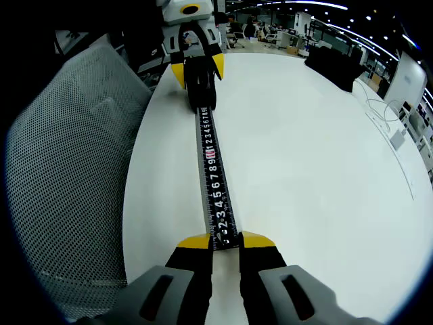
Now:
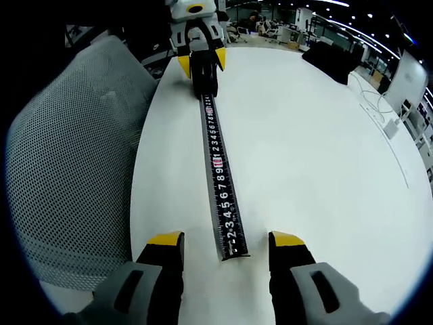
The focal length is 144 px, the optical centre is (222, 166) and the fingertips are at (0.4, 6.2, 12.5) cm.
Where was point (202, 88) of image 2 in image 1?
[198, 98]
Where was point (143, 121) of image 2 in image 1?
[136, 132]
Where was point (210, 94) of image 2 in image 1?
[208, 106]
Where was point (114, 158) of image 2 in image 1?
[107, 169]
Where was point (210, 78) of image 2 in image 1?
[207, 88]
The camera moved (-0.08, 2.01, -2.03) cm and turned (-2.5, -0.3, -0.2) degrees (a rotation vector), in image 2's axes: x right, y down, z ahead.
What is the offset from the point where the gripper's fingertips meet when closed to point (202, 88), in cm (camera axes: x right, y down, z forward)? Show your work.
Same point in image 1: (198, 98)
Lens distortion: too large to triangulate
Estimated depth ≈ 22.7 cm
Right of the camera ≈ -3.5 cm
Down from the camera ≈ -13.9 cm
Offset = (right, down, depth) - fingertips = (-3.5, -13.9, 22.7) - (0.4, 6.2, 12.5) = (-3.9, -20.1, 10.2) cm
Between the fingers? no
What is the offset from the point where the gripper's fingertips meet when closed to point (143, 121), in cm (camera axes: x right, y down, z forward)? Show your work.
Same point in image 1: (136, 132)
Lens distortion: too large to triangulate
Estimated depth ≈ 25.5 cm
Right of the camera ≈ -16.1 cm
Down from the camera ≈ -9.3 cm
Offset = (right, down, depth) - fingertips = (-16.1, -9.3, 25.5) - (0.4, 6.2, 12.5) = (-16.5, -15.5, 13.0) cm
Between the fingers? no
